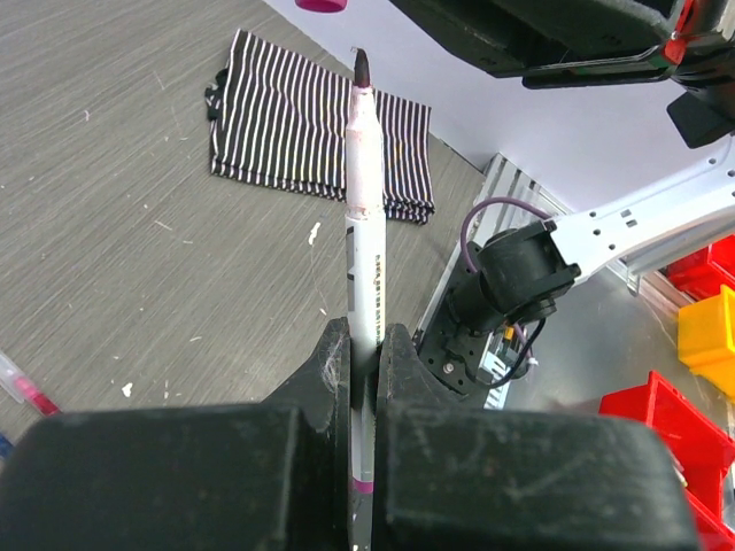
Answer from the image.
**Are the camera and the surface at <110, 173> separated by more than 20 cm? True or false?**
True.

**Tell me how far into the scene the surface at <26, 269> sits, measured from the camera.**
About 35.0 cm.

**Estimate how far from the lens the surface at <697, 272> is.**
About 74.1 cm.

